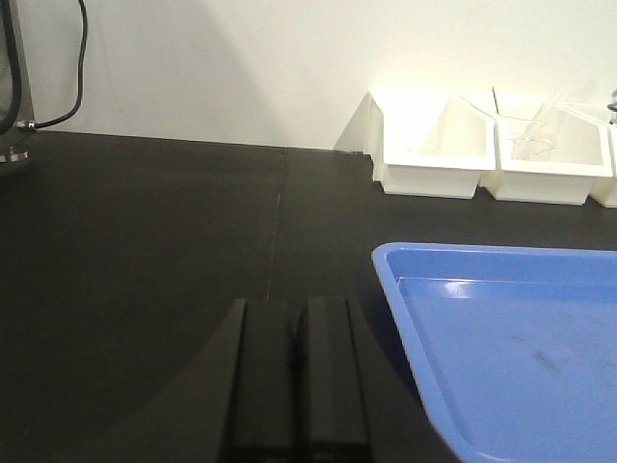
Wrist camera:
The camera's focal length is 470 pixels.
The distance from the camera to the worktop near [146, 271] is 46.8 centimeters.
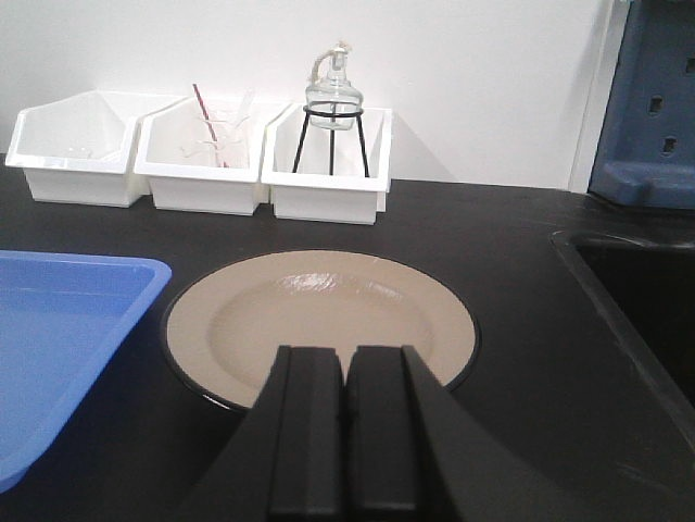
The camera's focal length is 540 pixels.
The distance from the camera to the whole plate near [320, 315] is 43.4 centimeters.
